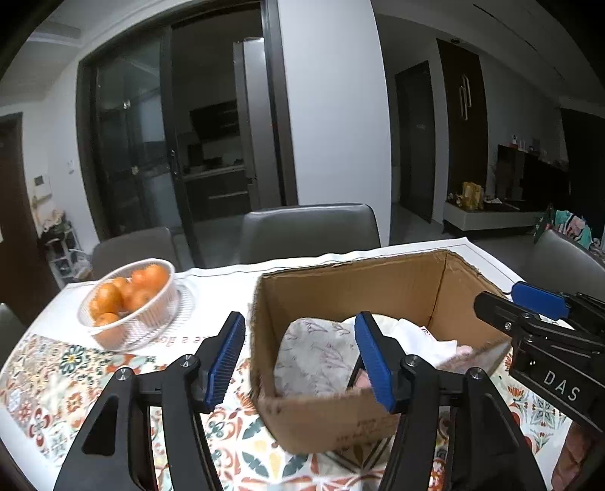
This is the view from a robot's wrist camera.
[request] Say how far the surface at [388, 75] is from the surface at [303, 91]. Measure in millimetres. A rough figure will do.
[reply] about 2623 mm
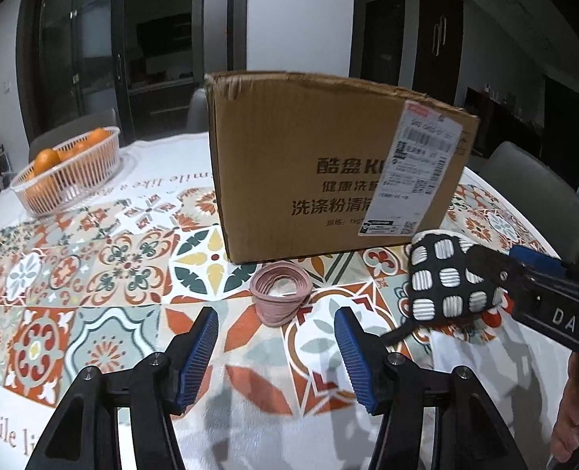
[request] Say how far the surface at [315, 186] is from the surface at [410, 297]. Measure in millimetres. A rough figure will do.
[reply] about 116 mm
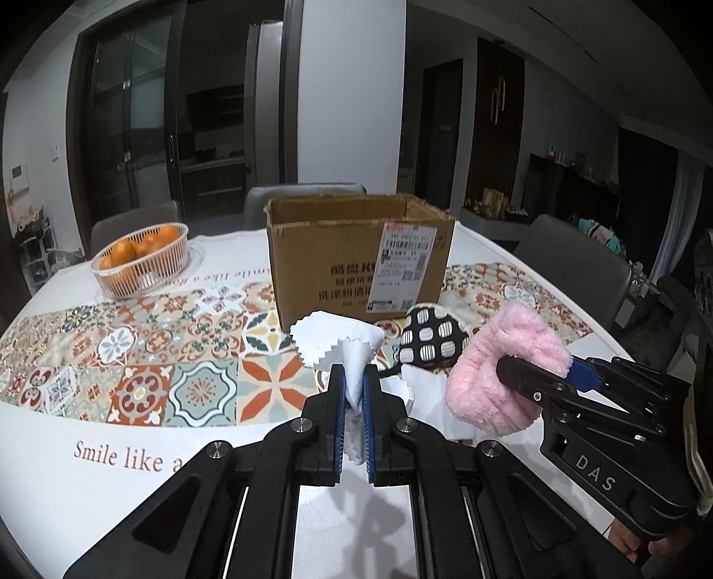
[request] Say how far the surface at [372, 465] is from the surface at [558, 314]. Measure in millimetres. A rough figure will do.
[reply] about 525 mm
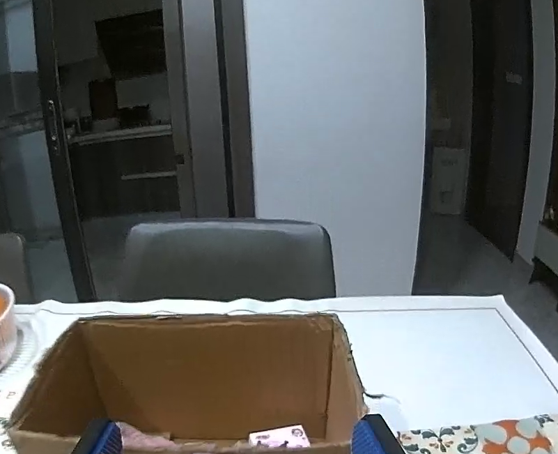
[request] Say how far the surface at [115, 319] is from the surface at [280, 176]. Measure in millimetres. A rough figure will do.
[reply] about 1135 mm
